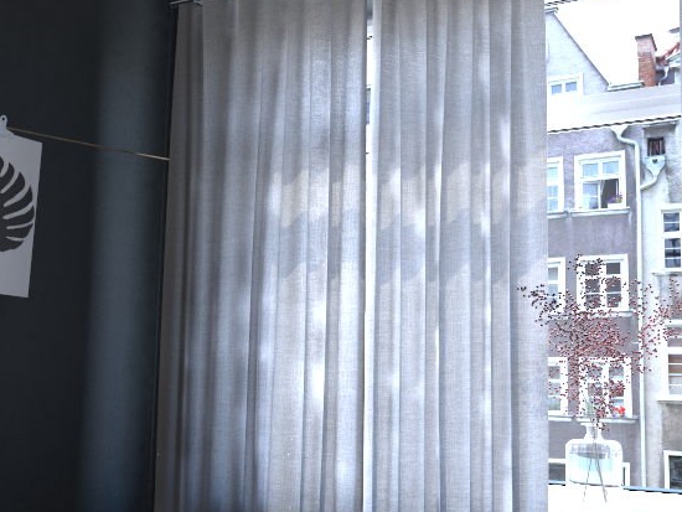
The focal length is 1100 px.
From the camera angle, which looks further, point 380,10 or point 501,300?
point 380,10

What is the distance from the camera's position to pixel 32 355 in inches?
159

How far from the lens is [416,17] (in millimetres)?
3870

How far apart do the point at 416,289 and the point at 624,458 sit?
89cm

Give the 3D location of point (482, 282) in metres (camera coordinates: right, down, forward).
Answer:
(0.46, 0.08, 3.58)

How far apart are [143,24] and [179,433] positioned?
1721mm

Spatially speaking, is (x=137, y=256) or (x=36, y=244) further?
(x=137, y=256)

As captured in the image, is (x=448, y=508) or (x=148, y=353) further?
(x=148, y=353)

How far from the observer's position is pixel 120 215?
4.46 m

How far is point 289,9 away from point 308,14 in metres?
0.07

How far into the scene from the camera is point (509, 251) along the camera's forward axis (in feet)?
11.8

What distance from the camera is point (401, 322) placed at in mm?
3730

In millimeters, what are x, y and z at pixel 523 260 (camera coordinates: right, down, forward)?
(581, 15, 3513)

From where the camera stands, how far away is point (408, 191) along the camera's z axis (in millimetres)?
3767

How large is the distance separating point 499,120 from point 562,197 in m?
0.47

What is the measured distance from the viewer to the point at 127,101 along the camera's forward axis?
14.8 feet

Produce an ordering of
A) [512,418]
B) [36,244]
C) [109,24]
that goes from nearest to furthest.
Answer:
[512,418]
[36,244]
[109,24]

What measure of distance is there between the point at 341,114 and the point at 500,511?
1494 mm

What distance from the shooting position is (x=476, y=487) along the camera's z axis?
3504 millimetres

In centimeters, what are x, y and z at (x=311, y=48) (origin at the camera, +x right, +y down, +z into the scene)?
(-11, -78, 412)

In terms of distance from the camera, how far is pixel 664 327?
3.43m

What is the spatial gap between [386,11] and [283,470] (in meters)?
1.68

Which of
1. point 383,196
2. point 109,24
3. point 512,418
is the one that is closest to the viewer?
point 512,418
